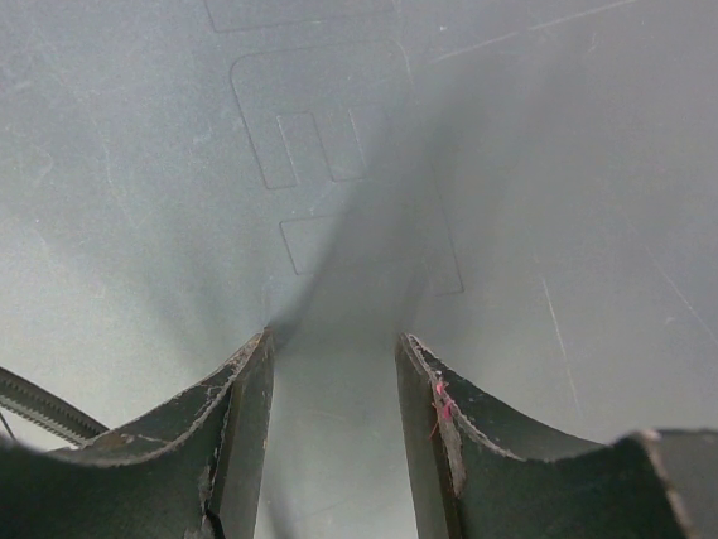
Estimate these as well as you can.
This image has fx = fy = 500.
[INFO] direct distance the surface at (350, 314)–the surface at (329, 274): 1.4 cm
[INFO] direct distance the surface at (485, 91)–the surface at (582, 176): 3.9 cm
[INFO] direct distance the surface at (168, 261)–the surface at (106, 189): 2.6 cm
